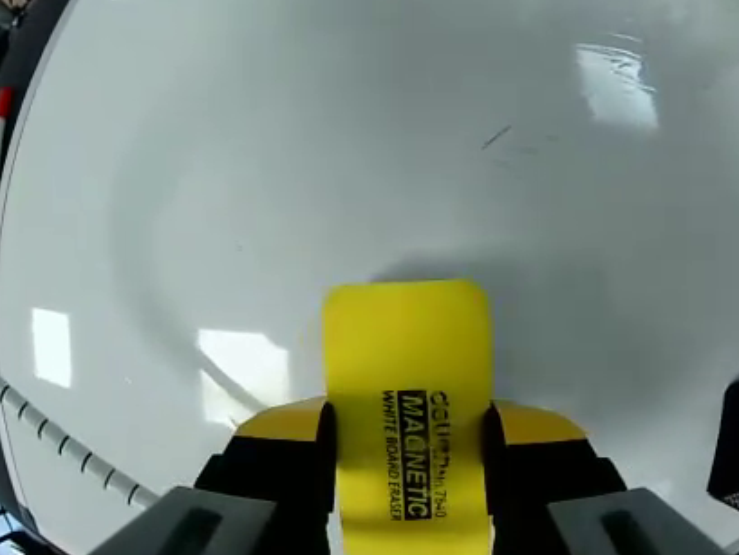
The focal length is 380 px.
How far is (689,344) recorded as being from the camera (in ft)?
0.442

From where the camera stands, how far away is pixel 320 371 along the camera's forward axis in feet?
0.493

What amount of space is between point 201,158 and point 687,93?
27.0 centimetres

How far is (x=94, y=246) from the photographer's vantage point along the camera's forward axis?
166mm

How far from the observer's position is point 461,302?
108mm

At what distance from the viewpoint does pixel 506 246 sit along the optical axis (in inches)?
5.81

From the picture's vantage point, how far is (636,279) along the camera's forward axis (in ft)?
0.461

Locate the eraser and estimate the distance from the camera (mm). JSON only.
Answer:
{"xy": [405, 396], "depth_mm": 105}

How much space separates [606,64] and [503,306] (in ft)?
0.467

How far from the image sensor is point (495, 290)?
0.147 meters

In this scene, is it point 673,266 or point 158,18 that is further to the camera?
point 158,18

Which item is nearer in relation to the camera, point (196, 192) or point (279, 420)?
point (279, 420)

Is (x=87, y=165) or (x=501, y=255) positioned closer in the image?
(x=501, y=255)

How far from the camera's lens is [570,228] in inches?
5.73

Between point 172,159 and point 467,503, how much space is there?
0.623ft

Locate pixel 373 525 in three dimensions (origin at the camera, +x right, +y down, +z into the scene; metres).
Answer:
(-0.001, 0.078, 0.101)

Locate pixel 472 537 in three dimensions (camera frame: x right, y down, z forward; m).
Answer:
(0.029, 0.083, 0.096)

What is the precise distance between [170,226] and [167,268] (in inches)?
0.77

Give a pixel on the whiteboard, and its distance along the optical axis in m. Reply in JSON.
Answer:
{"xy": [420, 69], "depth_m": 0.158}
